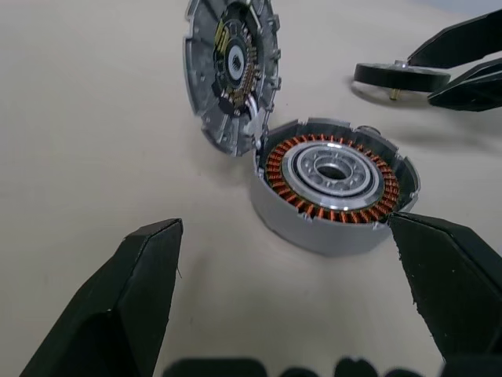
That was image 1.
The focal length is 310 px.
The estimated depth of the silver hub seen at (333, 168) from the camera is 157 millimeters.
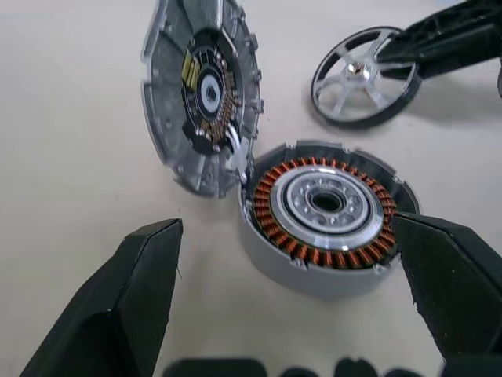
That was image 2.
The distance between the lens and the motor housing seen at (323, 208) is 142 millimeters.
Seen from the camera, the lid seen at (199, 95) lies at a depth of 111 millimeters.
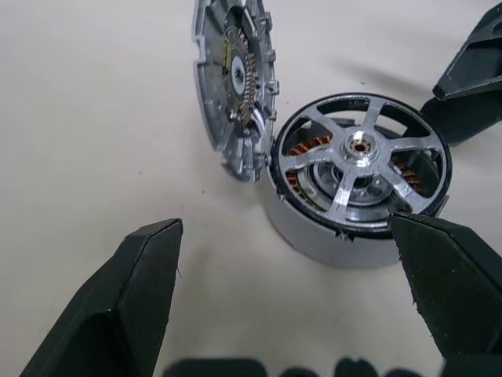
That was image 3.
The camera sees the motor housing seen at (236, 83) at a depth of 118 millimeters.
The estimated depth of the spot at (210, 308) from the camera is 117 millimeters.
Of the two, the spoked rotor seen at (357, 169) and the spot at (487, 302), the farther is the spoked rotor seen at (357, 169).
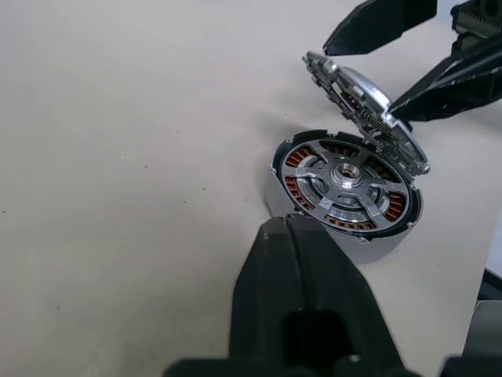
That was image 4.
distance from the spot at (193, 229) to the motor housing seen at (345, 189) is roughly 75 millimeters
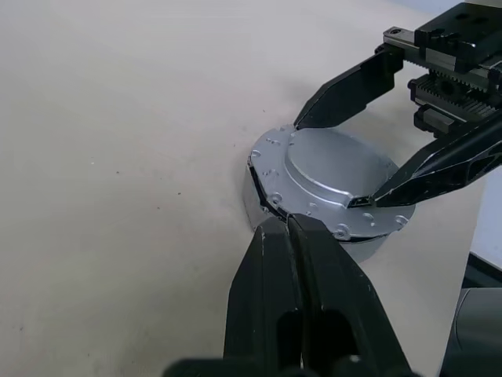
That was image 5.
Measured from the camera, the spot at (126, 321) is 110 millimeters away.
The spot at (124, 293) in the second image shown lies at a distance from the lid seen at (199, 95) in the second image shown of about 74 millimeters.
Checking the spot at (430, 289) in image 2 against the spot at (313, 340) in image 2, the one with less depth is the spot at (430, 289) in image 2.
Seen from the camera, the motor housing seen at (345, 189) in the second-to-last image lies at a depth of 151 millimeters.
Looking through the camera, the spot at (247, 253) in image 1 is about 137 millimeters away.
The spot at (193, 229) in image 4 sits 137 millimeters from the camera.
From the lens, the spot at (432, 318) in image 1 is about 79 millimeters away.
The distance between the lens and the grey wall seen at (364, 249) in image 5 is 142 millimeters.
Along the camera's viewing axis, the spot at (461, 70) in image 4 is 129 millimeters out.
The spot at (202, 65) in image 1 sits 105 millimeters from the camera.
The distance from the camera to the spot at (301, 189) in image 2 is 142 millimeters.
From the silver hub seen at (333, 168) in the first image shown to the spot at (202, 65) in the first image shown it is 85 millimeters.
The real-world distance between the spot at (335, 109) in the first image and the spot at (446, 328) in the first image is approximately 186 millimeters.
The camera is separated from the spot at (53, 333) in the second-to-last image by 103 millimeters.
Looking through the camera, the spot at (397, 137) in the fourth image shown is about 149 millimeters away.
